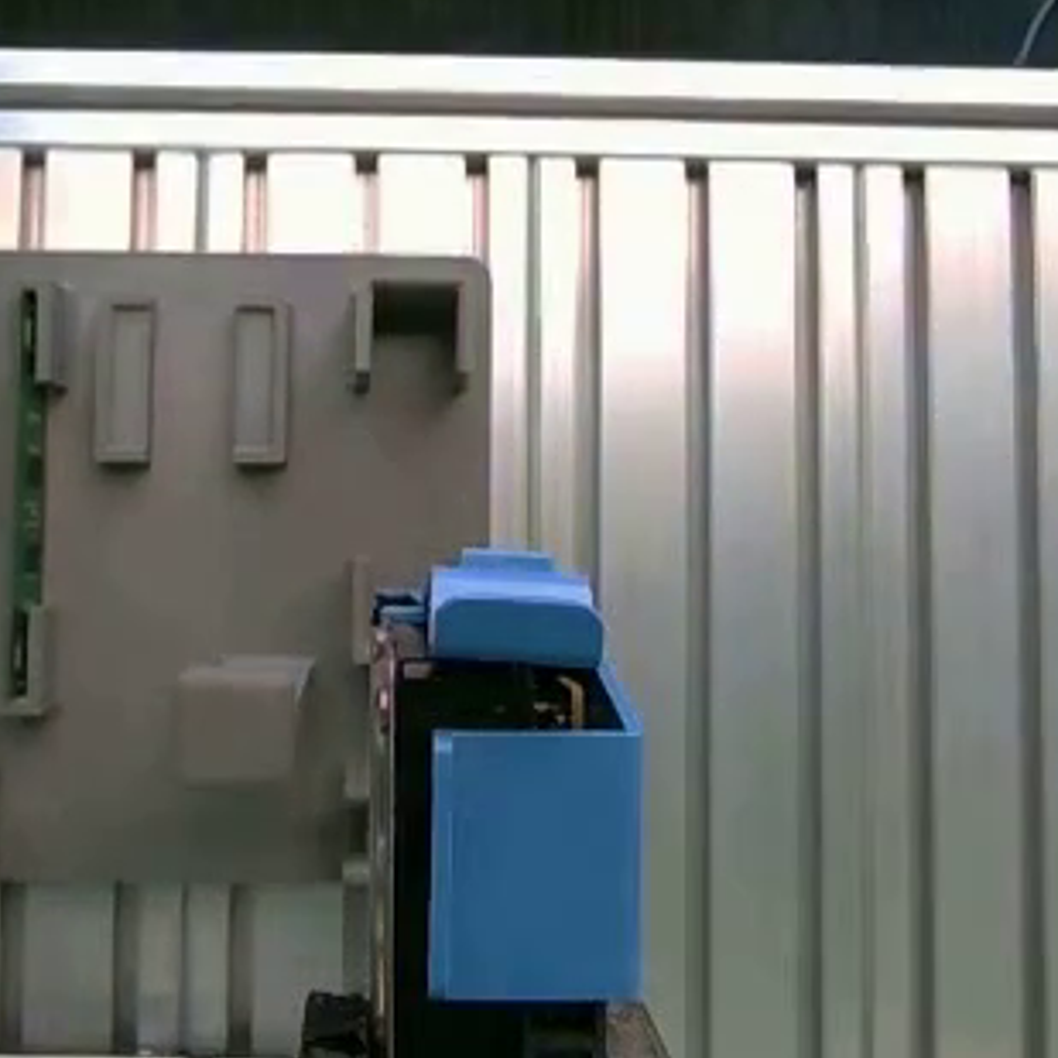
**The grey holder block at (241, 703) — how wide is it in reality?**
3.0 centimeters

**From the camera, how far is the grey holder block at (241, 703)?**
32.8 centimeters

